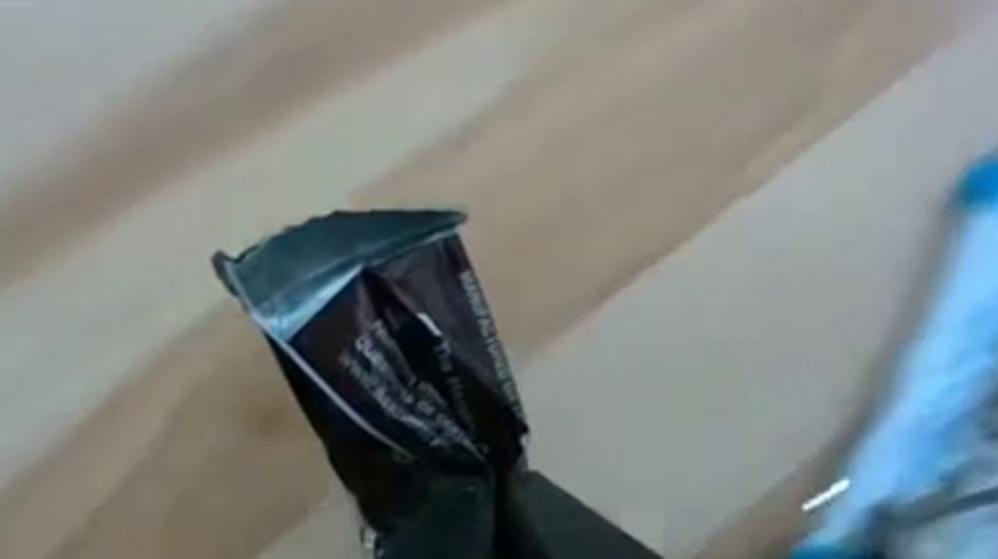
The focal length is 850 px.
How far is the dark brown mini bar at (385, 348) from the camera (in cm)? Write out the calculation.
True span ≈ 2.6 cm
Opposite edges: (297, 396), (481, 298)
Span in pixels = √((481 - 297)² + (396 - 298)²) = 208 px
Depth = focal length · true span / span in pixels = 850 · 2.6 / 208 = 10.6 cm
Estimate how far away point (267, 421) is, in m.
0.15
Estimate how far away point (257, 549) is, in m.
0.15
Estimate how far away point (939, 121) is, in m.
0.16
